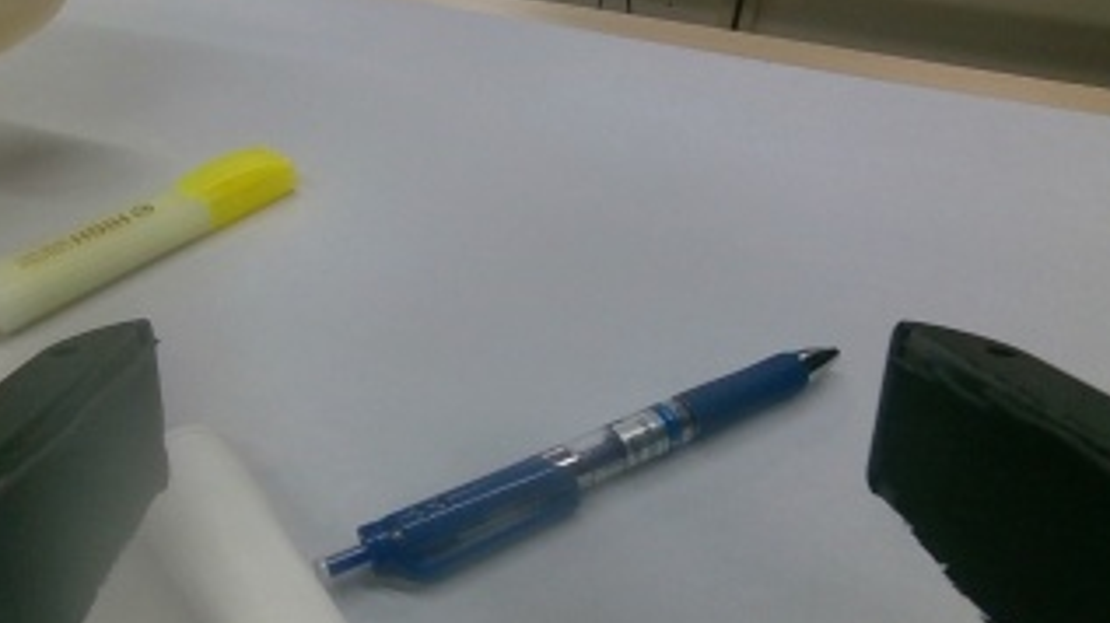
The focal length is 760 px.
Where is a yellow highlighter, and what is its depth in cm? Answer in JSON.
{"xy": [29, 285], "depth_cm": 22.5}
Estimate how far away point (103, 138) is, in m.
0.33
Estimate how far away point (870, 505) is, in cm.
17.6
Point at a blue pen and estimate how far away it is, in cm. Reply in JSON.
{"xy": [446, 533], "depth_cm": 16.3}
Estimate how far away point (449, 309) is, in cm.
23.3
